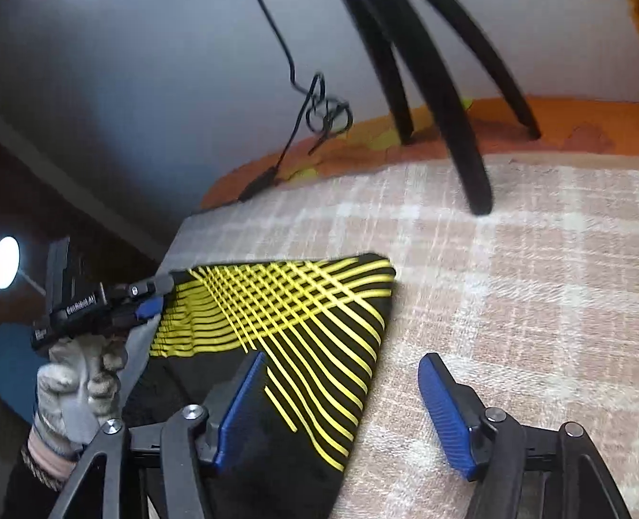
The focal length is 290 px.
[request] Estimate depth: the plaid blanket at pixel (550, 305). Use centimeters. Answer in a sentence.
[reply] The camera is separated from the plaid blanket at pixel (550, 305) by 8.5 cm.
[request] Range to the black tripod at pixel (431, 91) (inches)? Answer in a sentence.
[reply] The distance between the lens and the black tripod at pixel (431, 91) is 4.4 in.
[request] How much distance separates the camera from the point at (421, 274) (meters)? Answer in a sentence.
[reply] Looking through the camera, the point at (421, 274) is about 0.130 m away.
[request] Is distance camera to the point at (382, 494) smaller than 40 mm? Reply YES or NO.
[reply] NO
